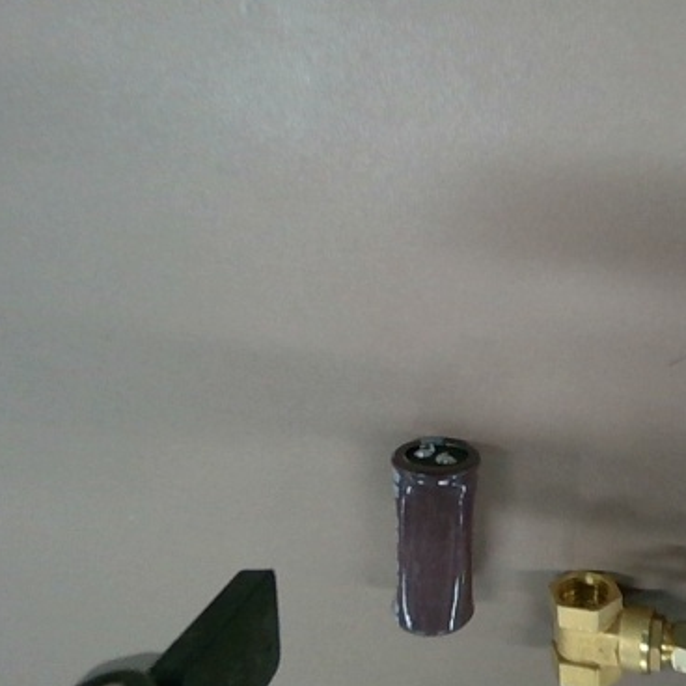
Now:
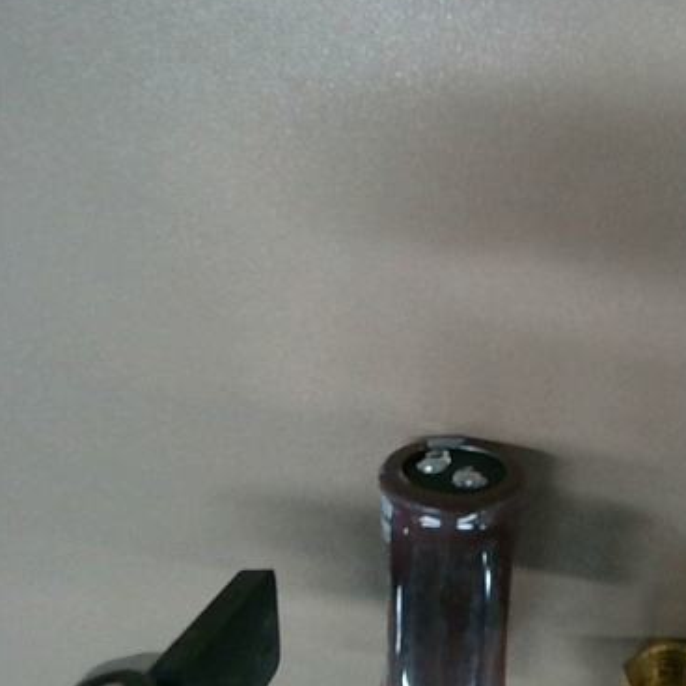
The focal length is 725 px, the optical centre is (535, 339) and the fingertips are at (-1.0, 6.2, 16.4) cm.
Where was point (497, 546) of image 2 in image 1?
[464, 498]
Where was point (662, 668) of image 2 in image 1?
[575, 586]
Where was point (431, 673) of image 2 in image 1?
[425, 582]
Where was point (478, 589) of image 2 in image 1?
[453, 525]
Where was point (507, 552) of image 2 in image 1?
[470, 504]
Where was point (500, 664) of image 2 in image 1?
[468, 578]
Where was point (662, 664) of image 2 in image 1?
[575, 584]
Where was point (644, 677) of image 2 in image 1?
[562, 592]
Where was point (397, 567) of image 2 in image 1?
[402, 512]
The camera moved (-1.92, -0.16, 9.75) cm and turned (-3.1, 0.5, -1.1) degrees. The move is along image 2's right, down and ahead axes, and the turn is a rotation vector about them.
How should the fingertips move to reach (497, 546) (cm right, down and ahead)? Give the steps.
In image 1: (464, 498)
Lens distortion: small
Without the rotation = (464, 498) rotated by (3.1, -0.5, 1.1) degrees = (456, 456)
Disparity in y = 456 - 546 = -90 px
Pixels from centre = 456 - 339 = 117 px
Depth = (focal length * move down - pixels from centre * move ahead) / disparity = (725 * (-0.16) - 117 * 9.75) / (-90) = (-116 - 1140.75) / (-90) = -1256.75 / (-90) = 14.0 cm
Right of the camera = (x - centre x) * depth / focal length = (497 - 535) * 14.0 / 725 = -0.7 cm
Down from the camera = (y - centre y) * depth / focal length = (546 - 339) * 14.0 / 725 = 4.0 cm
From the fingertips = (right, down, depth) - fingertips = (-0.7, 4.0, 14.0) - (-1.0, 6.2, 16.4) = (0.3, -2.2, -2.4) cm
Between the fingers? no
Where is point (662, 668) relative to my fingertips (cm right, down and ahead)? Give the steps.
In image 1: (575, 586)
Lens distortion: small
Without the rotation = (575, 586) rotated by (3.1, -0.5, 1.1) degrees = (564, 544)
Disparity in y = 544 - 668 = -124 px
Pixels from centre = 544 - 339 = 205 px
Depth = (focal length * move down - pixels from centre * move ahead) / disparity = (725 * (-0.16) - 205 * 9.75) / (-124) = (-116 - 1998.75) / (-124) = -2114.75 / (-124) = 17.1 cm
Right of the camera = (x - centre x) * depth / focal length = (662 - 535) * 17.1 / 725 = 3.0 cm
Down from the camera = (y - centre y) * depth / focal length = (668 - 339) * 17.1 / 725 = 7.8 cm
From the fingertips = (right, down, depth) - fingertips = (3.0, 7.8, 17.1) - (-1.0, 6.2, 16.4) = (4.0, 1.6, 0.7) cm
Between the fingers? maybe
